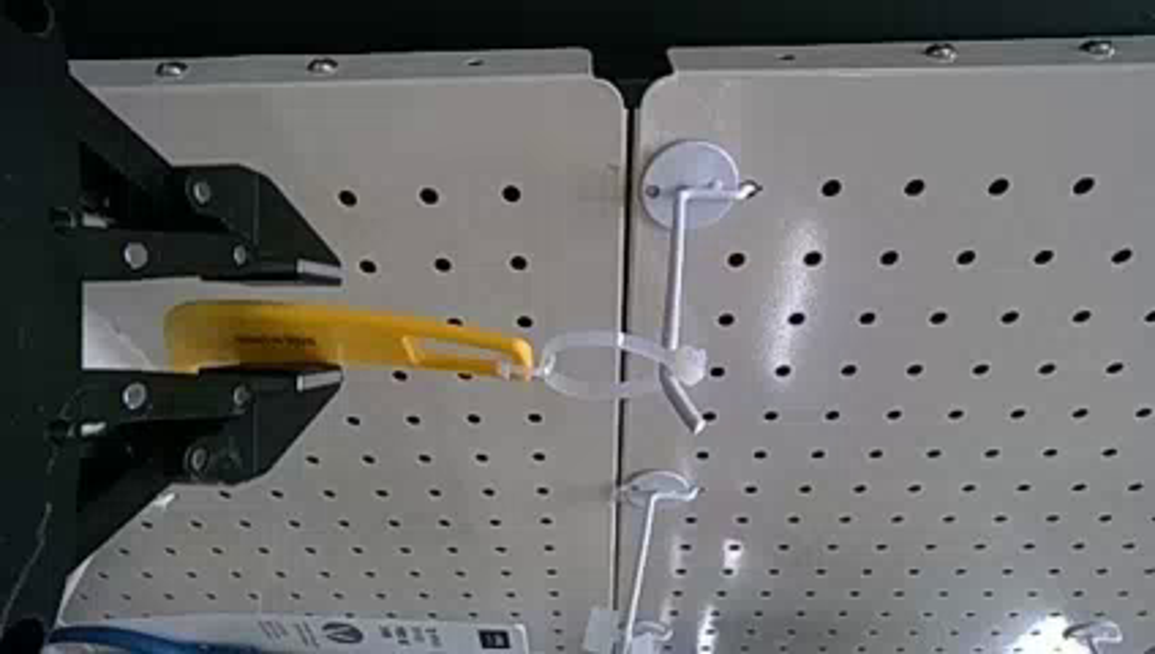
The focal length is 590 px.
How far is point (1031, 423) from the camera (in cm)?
27.8
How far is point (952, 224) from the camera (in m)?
0.212
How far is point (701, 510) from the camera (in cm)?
32.6
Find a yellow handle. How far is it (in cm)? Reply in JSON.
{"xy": [235, 333], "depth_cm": 14.3}
